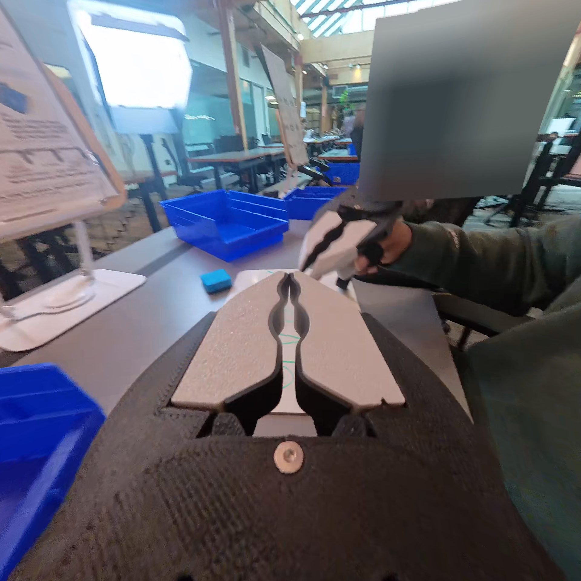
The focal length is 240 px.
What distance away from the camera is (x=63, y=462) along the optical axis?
17.9 cm

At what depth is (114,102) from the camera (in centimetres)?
68.3

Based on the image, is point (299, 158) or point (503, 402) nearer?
point (503, 402)

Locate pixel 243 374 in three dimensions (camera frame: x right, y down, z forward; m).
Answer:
(-0.014, 0.025, 0.071)

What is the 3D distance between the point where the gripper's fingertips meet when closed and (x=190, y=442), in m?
0.103

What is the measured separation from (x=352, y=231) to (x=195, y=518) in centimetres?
26.4

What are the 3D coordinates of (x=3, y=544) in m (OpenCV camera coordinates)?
(-0.167, 0.148, 0.142)

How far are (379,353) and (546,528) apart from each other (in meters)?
0.226

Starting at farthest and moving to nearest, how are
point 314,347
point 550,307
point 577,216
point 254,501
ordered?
point 577,216 → point 550,307 → point 314,347 → point 254,501

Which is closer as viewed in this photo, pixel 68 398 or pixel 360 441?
pixel 360 441

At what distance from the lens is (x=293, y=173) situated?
4.028 feet

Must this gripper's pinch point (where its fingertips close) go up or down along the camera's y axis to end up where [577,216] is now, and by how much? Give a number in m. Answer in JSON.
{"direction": "up", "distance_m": 0.089}

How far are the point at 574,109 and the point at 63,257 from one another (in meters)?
5.340

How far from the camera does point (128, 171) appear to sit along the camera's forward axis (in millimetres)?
2207

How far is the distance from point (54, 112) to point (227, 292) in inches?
15.68

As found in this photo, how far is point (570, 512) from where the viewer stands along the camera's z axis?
16.1 centimetres

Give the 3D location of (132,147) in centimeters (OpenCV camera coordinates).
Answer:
(-318.3, -286.7, 489.8)

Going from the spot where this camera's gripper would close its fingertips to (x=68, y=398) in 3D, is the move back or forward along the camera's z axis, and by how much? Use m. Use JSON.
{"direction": "forward", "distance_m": 0.063}

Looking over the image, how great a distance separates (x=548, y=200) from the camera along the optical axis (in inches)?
129.02

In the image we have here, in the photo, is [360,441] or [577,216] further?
[577,216]

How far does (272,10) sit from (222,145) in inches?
108.56

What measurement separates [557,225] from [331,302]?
17.01 inches

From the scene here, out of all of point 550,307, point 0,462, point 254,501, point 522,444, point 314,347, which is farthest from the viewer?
point 550,307

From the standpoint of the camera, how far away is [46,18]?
11.045 feet

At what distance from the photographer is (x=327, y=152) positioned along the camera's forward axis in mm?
3195

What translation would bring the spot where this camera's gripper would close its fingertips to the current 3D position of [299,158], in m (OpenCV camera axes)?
(0.047, -0.652, 1.075)

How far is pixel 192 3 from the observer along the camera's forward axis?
13.910ft
